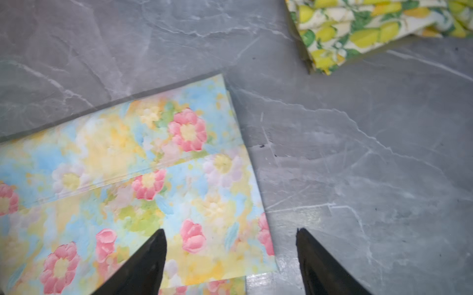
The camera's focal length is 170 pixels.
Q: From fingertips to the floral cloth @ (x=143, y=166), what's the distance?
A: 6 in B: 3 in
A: A
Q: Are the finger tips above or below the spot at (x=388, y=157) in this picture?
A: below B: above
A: A
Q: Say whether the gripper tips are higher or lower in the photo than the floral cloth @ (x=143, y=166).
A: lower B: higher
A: A
